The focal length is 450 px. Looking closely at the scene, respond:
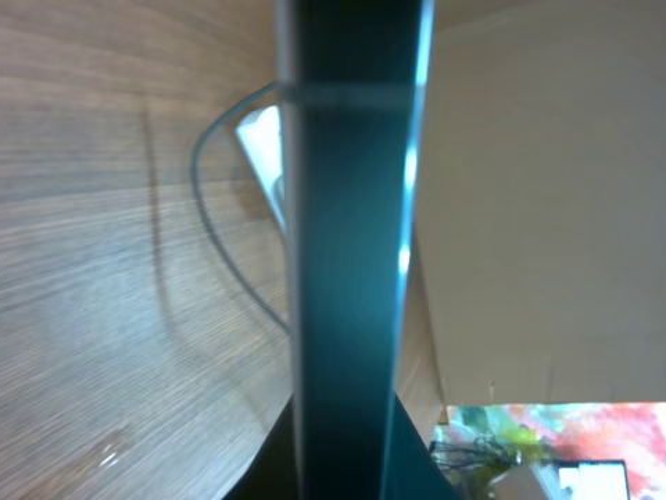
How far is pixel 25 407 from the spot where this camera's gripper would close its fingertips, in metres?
0.211

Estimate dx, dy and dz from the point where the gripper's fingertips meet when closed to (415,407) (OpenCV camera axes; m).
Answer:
(0.149, 0.251, 0.714)

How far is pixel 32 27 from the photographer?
10.11 inches

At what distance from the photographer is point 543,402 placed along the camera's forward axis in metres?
0.924

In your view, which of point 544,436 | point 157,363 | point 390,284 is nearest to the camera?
point 390,284

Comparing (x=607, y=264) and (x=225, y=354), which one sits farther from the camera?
(x=607, y=264)

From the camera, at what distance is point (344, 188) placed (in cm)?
4.4

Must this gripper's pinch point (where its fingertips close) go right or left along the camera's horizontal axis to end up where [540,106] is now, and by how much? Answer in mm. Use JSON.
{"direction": "right", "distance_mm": 381}

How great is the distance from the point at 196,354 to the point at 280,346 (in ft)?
0.383

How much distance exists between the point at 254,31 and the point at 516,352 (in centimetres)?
78.4

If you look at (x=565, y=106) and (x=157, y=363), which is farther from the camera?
(x=565, y=106)

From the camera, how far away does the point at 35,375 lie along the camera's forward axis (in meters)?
0.235

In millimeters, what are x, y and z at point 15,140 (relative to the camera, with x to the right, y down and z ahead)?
(-170, -58, 241)

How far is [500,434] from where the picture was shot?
7.706ft

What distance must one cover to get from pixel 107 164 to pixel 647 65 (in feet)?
2.784

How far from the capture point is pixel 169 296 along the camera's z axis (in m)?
0.324

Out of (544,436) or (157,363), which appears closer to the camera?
(157,363)

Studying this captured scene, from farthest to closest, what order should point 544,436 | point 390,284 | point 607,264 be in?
point 544,436 → point 607,264 → point 390,284

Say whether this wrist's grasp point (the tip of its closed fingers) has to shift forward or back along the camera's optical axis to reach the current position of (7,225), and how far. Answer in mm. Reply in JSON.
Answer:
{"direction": "forward", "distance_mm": 137}

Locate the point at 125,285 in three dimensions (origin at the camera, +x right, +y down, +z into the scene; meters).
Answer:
(-0.134, 0.023, 0.292)

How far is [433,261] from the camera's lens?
956 millimetres

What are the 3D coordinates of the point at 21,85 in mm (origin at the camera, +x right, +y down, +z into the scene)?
(-171, -90, 247)

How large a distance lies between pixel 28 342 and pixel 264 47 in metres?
0.375

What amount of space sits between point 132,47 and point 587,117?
76.4 centimetres

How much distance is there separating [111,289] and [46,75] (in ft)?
0.427

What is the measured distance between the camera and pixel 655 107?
0.748 meters

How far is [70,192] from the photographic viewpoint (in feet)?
0.872
